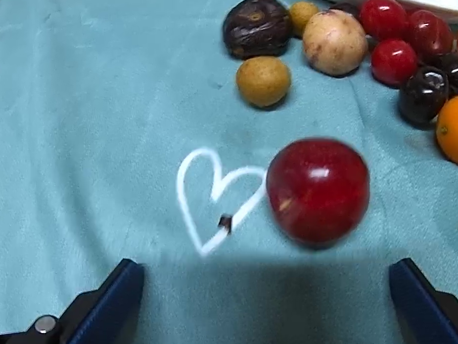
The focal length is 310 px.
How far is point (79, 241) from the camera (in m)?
0.109
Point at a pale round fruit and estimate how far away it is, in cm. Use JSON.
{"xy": [335, 42], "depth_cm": 15.4}
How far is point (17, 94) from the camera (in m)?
0.158
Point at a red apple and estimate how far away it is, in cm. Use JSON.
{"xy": [317, 192], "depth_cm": 9.4}
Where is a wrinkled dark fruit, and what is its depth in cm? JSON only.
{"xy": [256, 26], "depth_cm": 16.3}
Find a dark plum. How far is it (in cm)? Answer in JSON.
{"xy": [424, 95], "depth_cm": 13.5}
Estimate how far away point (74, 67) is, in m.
0.168
